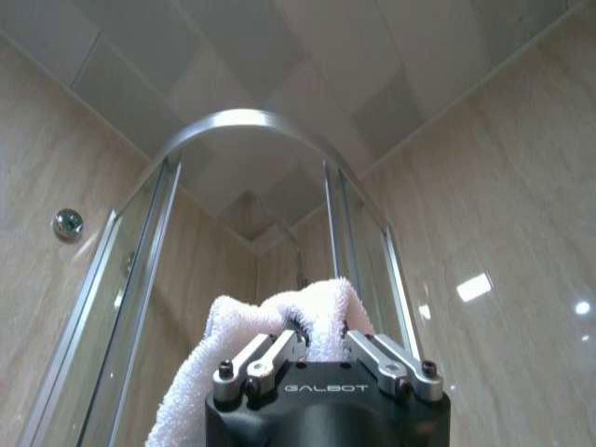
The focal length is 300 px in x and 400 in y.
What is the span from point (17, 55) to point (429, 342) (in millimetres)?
1799

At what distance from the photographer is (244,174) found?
5.122ft

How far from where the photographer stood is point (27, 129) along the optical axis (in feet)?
3.688

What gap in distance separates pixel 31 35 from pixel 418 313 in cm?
173.2

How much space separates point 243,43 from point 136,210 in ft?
2.232

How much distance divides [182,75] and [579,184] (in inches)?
58.77

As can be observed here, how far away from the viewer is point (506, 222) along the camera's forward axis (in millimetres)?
1030

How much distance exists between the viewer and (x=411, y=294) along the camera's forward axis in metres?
1.156

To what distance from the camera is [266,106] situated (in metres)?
1.391

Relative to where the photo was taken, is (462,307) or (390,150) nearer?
(462,307)

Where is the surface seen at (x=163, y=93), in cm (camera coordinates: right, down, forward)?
(-61.7, -45.0, 135.5)

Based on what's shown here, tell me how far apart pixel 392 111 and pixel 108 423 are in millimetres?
1345

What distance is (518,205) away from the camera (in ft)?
3.362

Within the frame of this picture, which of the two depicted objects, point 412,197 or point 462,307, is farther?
point 412,197

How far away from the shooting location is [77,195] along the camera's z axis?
1169 millimetres

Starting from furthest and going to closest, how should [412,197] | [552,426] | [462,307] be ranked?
[412,197], [462,307], [552,426]

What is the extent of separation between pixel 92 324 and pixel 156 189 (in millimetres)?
404

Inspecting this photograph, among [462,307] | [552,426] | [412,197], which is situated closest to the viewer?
[552,426]

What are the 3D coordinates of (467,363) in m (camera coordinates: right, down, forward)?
(0.525, 0.323, 0.940)

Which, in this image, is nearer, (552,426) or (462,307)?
(552,426)

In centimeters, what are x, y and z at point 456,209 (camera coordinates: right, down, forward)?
(61.0, -4.9, 116.9)

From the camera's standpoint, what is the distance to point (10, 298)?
90.3 cm

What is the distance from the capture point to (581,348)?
0.784 m
